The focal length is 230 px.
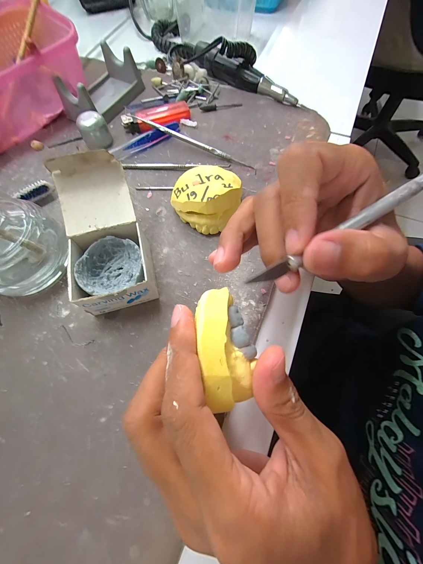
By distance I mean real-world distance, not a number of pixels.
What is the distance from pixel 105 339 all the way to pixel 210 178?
0.514 ft

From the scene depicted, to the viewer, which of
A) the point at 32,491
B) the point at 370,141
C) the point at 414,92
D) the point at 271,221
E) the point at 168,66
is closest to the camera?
the point at 271,221

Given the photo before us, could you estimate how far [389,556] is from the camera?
0.610 feet

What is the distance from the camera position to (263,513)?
80mm

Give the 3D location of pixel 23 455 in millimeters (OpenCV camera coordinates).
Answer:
(-122, 113, 152)

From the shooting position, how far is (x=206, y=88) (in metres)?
0.298

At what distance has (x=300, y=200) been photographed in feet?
0.336

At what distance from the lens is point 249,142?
0.868 feet

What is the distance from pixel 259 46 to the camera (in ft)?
1.198

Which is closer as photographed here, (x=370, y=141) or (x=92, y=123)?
(x=92, y=123)

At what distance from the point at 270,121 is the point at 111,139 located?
7.38 inches

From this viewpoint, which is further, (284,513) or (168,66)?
(168,66)

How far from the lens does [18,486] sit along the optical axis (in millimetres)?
146

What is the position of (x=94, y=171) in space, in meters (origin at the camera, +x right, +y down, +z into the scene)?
(-0.091, -0.086, 0.181)

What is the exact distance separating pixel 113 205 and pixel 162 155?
115 mm

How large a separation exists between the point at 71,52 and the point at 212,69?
6.53 inches

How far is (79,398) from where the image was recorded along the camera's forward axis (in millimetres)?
164

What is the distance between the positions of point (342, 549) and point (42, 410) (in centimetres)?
18.4

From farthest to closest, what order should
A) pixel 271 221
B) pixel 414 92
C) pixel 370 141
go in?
1. pixel 370 141
2. pixel 414 92
3. pixel 271 221

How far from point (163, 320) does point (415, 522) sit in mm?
237

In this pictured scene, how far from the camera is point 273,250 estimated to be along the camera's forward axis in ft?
0.375

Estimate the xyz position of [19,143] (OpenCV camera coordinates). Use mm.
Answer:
(-225, -162, 274)
